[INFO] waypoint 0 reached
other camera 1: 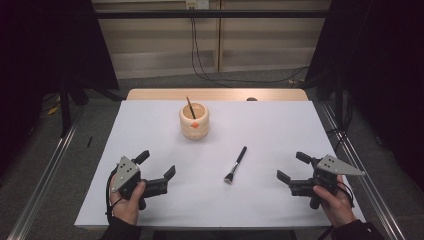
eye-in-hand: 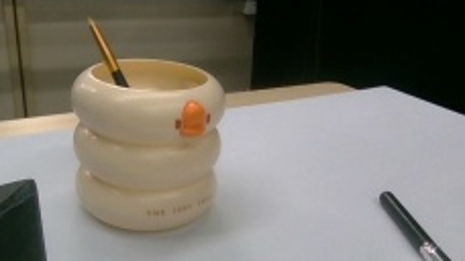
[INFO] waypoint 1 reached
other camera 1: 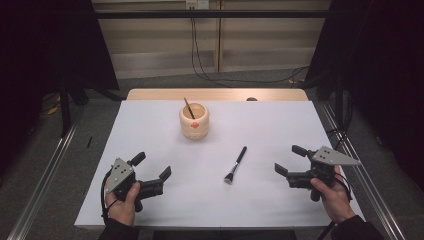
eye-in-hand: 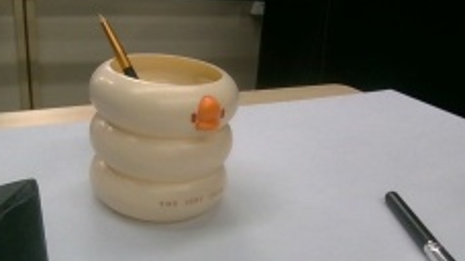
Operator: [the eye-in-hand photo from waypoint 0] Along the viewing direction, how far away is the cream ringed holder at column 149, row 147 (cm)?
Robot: 27.2
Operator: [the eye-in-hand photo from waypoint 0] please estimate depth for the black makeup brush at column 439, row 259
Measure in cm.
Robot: 28.8
